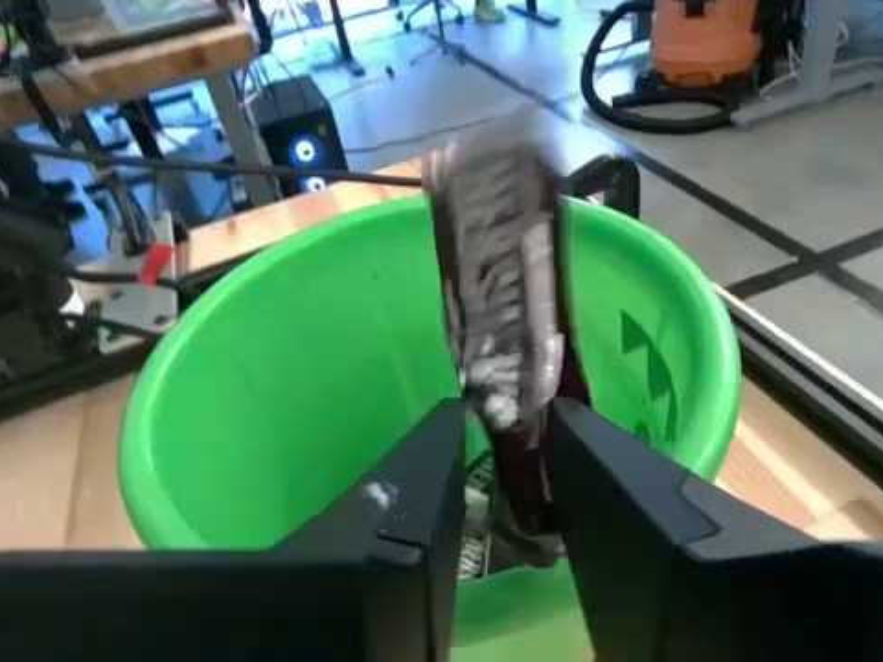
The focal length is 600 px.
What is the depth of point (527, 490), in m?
0.103
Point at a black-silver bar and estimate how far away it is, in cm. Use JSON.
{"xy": [501, 313], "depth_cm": 10.5}
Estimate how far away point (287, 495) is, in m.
0.215
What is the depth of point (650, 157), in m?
2.369
